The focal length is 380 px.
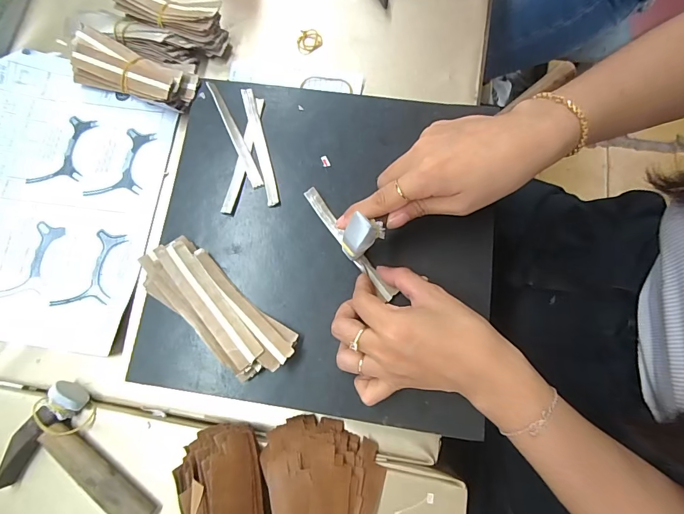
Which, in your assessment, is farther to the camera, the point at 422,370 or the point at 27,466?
the point at 27,466

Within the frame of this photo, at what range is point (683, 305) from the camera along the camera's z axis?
23.7 cm

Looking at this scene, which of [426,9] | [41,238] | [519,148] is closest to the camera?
[519,148]

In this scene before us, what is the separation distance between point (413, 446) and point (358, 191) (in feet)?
0.763

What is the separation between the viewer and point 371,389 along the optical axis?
29.0cm

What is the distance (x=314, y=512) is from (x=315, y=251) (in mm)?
204

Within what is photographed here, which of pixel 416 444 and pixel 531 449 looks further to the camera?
pixel 416 444

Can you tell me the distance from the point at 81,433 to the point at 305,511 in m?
0.209

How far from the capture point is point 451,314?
0.268m

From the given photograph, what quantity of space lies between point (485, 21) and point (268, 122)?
27.1 centimetres

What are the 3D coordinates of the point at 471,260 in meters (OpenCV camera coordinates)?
(0.119, 0.003, 0.344)

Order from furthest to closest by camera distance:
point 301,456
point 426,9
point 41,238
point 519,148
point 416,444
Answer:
point 426,9, point 41,238, point 416,444, point 301,456, point 519,148

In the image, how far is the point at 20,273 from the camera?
0.365 meters

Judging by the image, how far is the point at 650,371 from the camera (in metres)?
0.302

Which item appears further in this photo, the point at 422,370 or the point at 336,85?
the point at 336,85

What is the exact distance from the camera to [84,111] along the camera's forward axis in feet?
1.312

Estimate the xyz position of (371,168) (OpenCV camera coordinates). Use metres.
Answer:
(0.028, -0.084, 0.357)

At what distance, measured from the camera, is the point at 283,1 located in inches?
17.13

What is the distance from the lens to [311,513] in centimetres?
27.7

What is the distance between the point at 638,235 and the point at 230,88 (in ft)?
1.411

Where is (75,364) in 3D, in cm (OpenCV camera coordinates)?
(-24.5, 9.9, 34.5)

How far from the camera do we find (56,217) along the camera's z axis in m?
0.375

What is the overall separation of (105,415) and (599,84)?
0.491 m
